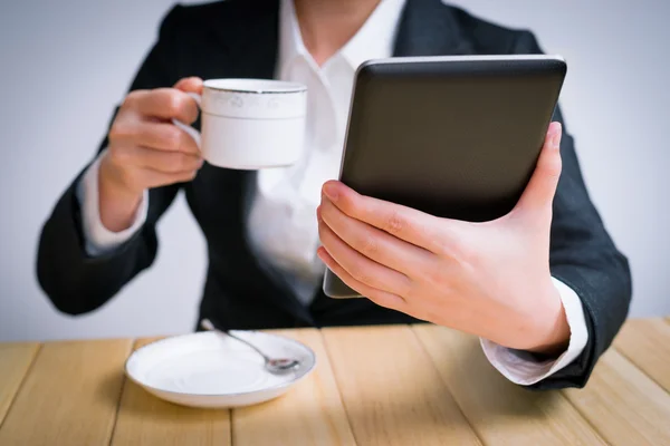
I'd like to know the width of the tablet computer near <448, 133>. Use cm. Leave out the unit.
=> 12.1
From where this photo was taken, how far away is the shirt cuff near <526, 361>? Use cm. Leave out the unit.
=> 96.6
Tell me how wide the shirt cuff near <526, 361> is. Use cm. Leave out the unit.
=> 7.6
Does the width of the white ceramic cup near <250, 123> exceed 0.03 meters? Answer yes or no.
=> Yes.
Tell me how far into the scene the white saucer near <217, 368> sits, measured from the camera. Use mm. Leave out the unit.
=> 957
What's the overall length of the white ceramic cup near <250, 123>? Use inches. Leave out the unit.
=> 3.8
